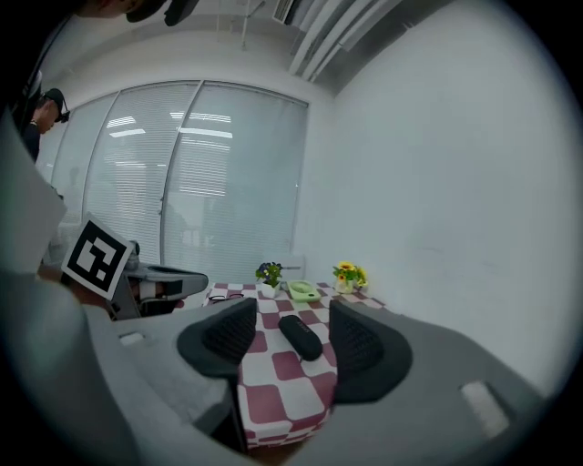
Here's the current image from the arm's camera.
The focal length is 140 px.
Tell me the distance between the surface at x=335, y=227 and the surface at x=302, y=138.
roughly 84.5 cm
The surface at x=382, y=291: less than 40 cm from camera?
No.
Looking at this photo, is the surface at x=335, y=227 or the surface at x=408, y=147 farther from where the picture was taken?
The surface at x=335, y=227, by depth.
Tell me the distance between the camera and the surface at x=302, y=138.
That's 109.7 cm.
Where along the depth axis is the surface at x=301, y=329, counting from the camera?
Roughly 32.3 cm.
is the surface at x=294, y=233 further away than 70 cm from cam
Yes.
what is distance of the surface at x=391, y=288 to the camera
Roughly 54.6 cm from the viewpoint.
